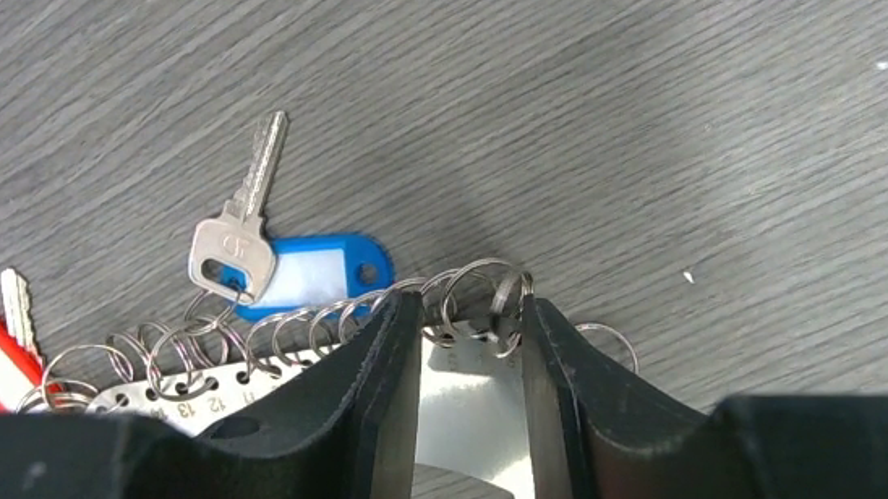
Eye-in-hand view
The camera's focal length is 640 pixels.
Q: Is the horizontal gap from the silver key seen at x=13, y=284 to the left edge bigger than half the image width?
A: No.
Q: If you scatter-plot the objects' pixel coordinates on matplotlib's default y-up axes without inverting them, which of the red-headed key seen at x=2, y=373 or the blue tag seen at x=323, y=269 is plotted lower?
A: The blue tag.
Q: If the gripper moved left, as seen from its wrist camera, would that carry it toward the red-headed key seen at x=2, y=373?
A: Yes.
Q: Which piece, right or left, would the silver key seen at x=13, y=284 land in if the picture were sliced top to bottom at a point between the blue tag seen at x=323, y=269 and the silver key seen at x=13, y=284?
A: Left.
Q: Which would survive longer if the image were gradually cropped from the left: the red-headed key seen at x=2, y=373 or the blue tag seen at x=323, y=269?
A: The blue tag.
